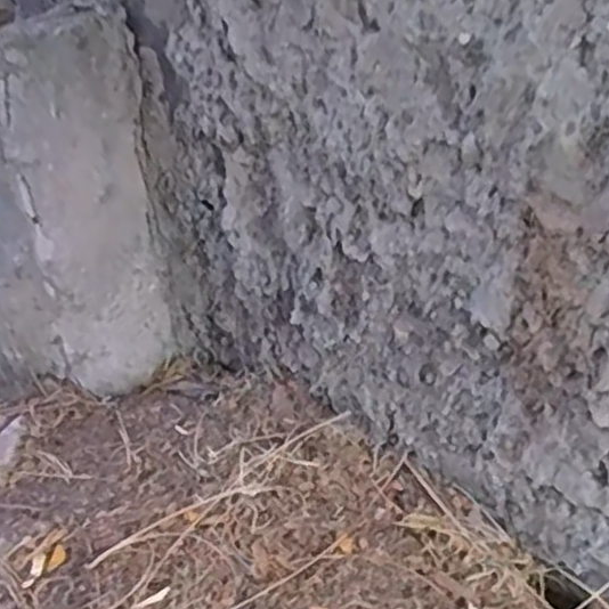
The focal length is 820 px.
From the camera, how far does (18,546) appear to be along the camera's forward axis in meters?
1.11

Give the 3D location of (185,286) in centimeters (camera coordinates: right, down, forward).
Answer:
(-19.6, -2.1, 136.5)

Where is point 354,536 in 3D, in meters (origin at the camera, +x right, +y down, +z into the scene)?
(0.068, 0.316, 1.075)

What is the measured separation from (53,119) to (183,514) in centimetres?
57.3

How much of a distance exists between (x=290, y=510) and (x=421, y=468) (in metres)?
0.19

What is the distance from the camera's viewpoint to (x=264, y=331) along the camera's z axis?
1270mm

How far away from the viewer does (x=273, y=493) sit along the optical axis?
1.13m

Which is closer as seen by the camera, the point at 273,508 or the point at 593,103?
the point at 593,103

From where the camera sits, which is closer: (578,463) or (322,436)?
(578,463)

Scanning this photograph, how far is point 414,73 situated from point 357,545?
0.57m

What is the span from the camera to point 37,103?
115.5cm

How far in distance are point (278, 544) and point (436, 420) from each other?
270mm

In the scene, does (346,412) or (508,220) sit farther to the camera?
(346,412)

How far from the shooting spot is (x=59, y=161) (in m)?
1.20

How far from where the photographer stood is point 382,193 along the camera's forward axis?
102.2 centimetres

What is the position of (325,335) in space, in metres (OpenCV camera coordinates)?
(0.029, 0.051, 1.183)

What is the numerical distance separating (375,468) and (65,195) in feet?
1.95

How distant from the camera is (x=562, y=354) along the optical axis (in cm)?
91.8

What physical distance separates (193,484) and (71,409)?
0.27 metres

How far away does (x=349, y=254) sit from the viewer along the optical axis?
43.05 inches

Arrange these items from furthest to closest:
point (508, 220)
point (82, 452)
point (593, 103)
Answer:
1. point (82, 452)
2. point (508, 220)
3. point (593, 103)

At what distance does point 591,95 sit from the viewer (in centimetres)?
80.3

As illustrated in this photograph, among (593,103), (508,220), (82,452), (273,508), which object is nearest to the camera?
(593,103)
